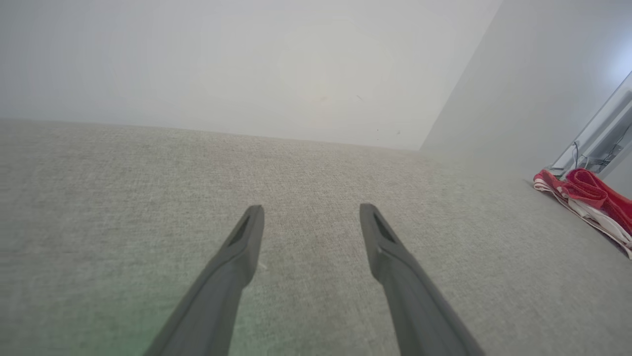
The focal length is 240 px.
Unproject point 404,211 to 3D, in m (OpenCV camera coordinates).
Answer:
(0.073, 0.018, 0.198)

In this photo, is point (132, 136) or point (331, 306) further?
point (132, 136)

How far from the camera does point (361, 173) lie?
0.779 ft

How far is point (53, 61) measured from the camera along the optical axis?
302 millimetres

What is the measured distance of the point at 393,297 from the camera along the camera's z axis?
7.0 cm

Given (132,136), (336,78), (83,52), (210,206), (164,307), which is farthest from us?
(336,78)

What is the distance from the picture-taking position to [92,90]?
0.339 metres

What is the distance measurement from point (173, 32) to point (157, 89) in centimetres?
8.8

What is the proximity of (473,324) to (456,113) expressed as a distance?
632mm

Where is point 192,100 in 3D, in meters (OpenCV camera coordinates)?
(-0.203, -0.147, 0.398)

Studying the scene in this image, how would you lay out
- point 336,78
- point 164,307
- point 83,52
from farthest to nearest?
1. point 336,78
2. point 83,52
3. point 164,307

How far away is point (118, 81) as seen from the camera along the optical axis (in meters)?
0.345

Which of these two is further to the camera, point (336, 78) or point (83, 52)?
point (336, 78)

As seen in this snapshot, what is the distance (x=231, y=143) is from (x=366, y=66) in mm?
354

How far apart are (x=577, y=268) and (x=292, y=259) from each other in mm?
260

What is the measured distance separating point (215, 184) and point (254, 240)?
94 millimetres

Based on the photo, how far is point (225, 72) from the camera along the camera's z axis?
0.389 meters

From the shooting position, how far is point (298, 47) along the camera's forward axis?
1.330 feet

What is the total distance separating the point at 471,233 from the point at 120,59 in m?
0.481

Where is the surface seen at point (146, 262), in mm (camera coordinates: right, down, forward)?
(-78, 34, 110)

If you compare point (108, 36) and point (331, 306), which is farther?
point (108, 36)

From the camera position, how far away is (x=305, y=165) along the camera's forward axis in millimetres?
225

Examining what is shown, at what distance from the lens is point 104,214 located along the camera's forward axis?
12.4cm
